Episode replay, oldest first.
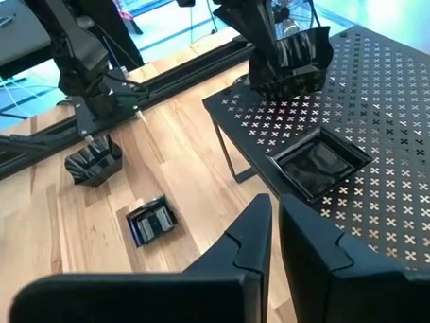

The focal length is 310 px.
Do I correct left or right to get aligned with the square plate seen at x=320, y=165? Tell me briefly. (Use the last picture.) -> Pretty sure it's right.
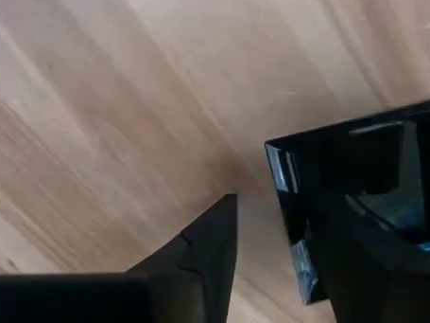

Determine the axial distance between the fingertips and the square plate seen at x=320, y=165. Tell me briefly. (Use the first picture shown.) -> 0.137 m more.
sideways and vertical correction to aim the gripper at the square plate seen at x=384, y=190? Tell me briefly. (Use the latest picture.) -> Jog 0.039 m to the right and 0.004 m up.
